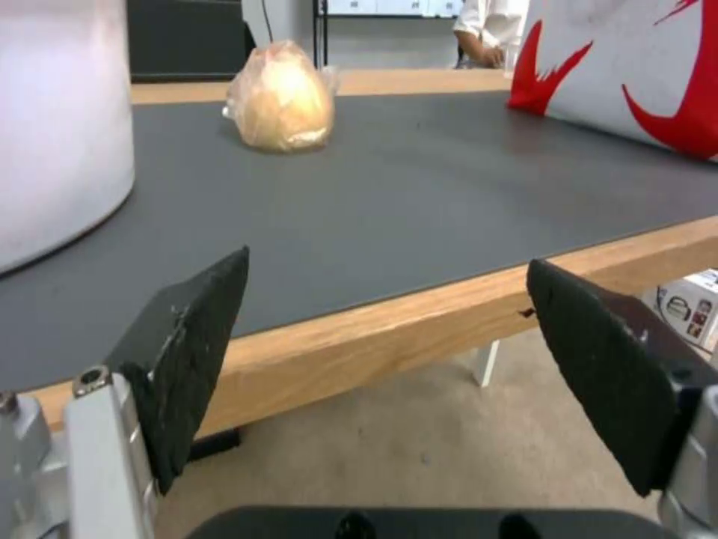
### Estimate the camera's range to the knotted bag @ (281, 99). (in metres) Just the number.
0.300

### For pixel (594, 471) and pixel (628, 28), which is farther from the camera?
pixel (594, 471)

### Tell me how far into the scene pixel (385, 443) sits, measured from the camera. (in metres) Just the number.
1.061

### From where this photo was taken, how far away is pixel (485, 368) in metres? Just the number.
1.235

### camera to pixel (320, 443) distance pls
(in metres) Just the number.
1.055

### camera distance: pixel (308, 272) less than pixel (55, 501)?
No

